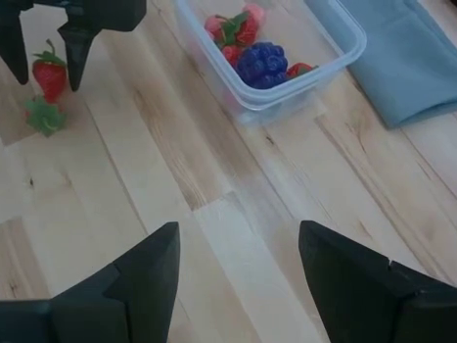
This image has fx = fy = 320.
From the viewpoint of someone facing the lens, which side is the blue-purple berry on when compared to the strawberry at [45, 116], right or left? left
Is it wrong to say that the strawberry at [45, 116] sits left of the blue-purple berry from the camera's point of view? no
